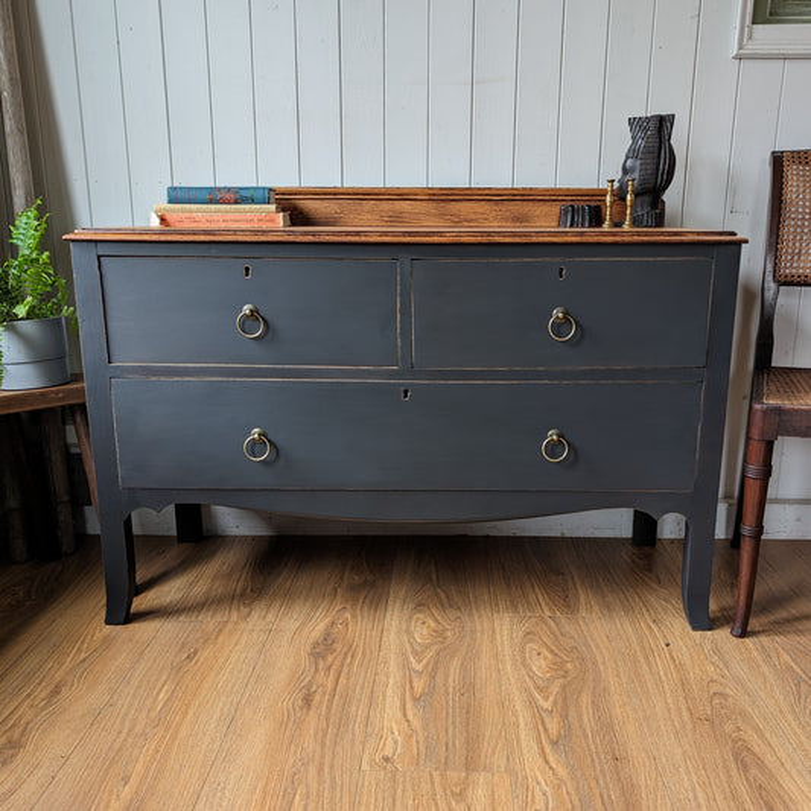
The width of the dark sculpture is 0.09 meters.
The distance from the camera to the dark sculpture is 1.93 meters.
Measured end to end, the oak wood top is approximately 1.07 meters.
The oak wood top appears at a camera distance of 1.74 meters.
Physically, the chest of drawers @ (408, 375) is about 1.03 meters in length.
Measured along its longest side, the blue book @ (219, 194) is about 0.19 meters.
